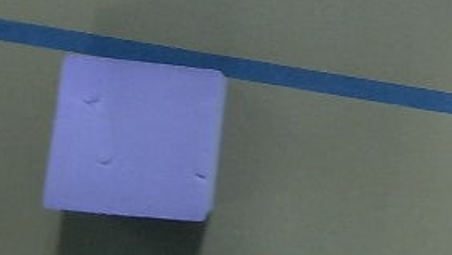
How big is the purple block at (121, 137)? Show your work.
True size ≈ 6.4 cm
Opposite edges: (53, 130), (218, 149)
Apparent size = √((218 - 53)² + (149 - 130)²) = 166 px
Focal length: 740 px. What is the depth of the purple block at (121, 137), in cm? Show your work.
Depth = focal length · true size / apparent size = 740 · 6.4 / 166 = 28.5 cm
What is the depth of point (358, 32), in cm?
36.0
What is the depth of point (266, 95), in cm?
35.4
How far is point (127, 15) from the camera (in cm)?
35.0
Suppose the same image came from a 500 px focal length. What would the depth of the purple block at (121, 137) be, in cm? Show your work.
Depth = focal length · true size / apparent size = 500 · 6.4 / 166 = 19.3 cm
